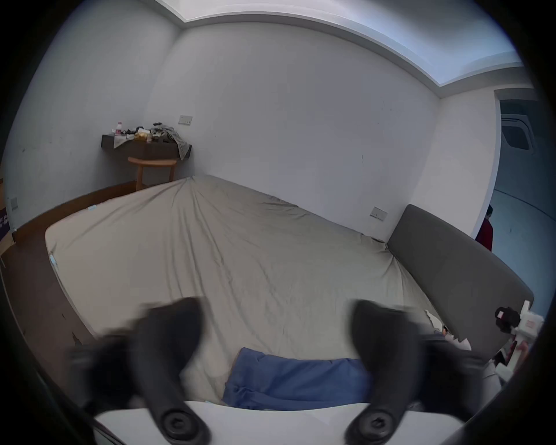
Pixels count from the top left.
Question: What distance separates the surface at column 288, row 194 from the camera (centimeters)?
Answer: 150.8 cm

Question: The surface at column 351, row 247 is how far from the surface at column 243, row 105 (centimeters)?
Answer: 152.7 cm

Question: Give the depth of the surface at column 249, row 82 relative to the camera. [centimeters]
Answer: 116.2 cm

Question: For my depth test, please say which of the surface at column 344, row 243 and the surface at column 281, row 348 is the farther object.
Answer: the surface at column 344, row 243

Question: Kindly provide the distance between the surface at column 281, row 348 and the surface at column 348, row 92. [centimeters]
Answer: 178.7 cm

